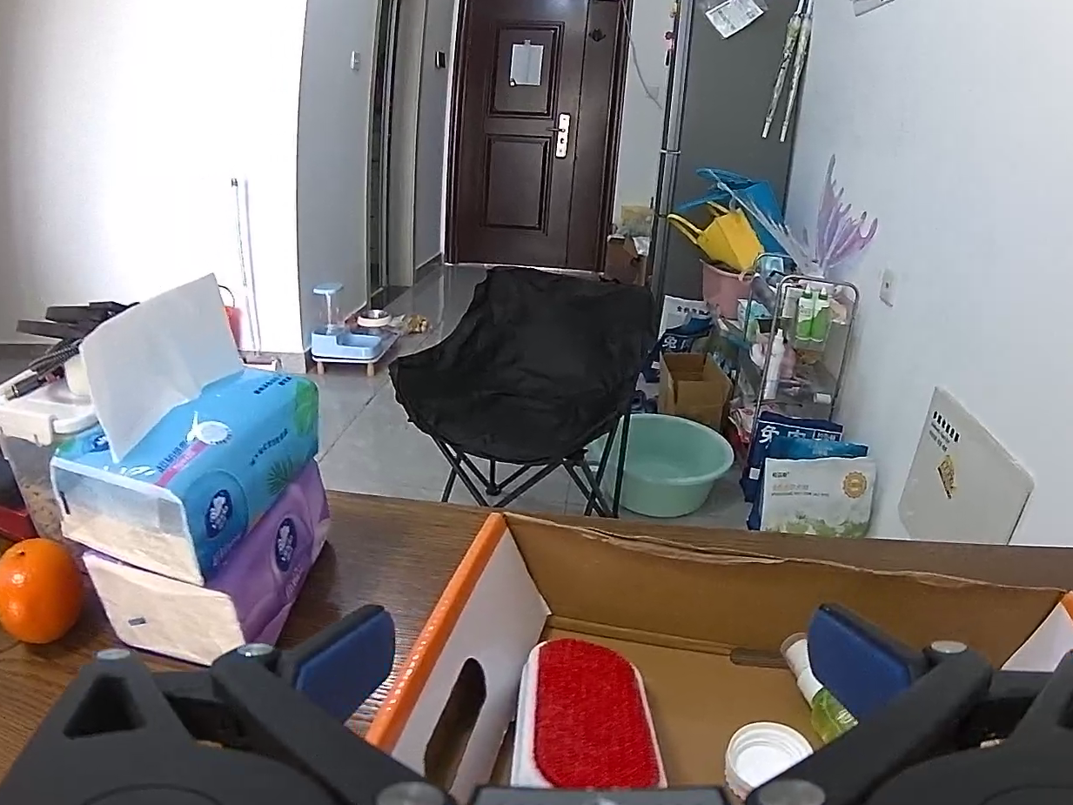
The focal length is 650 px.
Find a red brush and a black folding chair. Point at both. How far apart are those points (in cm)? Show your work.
Red brush: at (599, 710), depth ≈ 24.8 cm
Black folding chair: at (520, 382), depth ≈ 157.1 cm
Offset in the image plane ≈ 33.5 cm
Depth offset = 157.1 - 24.8 = 132.3 cm
Straight-line distance = √(offset in the image plane² + depth offset²) = √(33.5² + 132.3²) = 136.5 cm
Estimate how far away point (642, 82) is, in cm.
389.5
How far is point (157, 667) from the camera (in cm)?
28.1
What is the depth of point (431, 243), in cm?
423.0
